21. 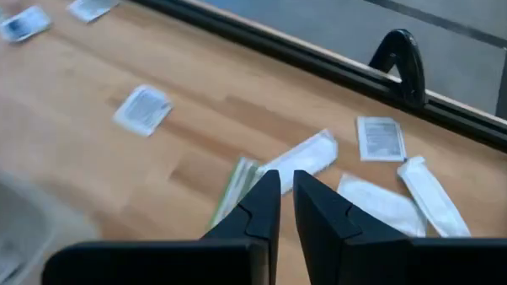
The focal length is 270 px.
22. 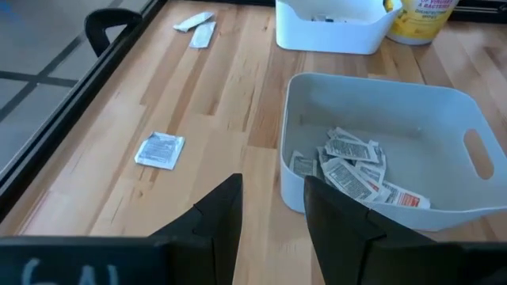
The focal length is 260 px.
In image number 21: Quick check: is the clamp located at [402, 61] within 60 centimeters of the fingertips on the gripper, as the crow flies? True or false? true
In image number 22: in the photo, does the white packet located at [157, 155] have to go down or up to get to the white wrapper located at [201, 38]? up
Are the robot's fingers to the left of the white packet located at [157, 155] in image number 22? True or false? false
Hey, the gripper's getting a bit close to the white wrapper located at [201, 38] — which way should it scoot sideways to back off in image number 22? right
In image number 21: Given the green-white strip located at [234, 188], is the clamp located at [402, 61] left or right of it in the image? right
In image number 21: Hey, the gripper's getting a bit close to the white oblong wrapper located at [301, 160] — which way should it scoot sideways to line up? right
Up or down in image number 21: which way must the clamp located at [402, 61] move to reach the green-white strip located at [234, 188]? down
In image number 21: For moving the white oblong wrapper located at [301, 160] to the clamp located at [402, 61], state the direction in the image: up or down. up
